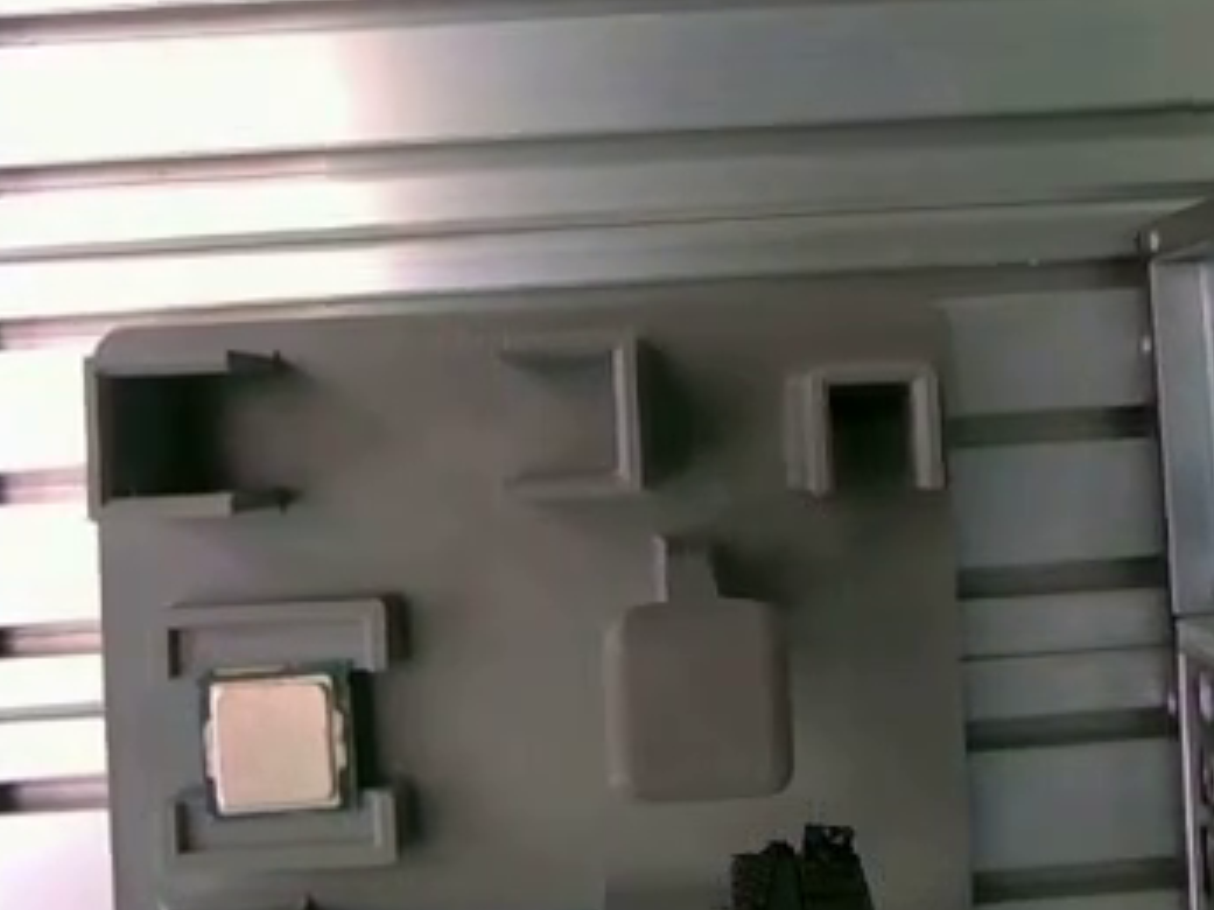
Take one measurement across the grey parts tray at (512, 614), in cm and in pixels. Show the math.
Physical span ≈ 22.0 cm
Opposite edges: (108, 730), (961, 683)
Apparent span = √((961 − 108)² + (730 − 683)²) = 854 px
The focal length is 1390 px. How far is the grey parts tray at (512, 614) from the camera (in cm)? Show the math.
Depth = focal length × physical span ÷ apparent span = 1390 × 22.0 ÷ 854 = 35.8 cm
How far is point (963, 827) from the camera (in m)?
0.358
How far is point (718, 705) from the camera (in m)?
0.217
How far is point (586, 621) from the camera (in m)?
0.357
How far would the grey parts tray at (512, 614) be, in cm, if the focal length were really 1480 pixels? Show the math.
Depth = focal length × physical span ÷ apparent span = 1480 × 22.0 ÷ 854 = 38.1 cm
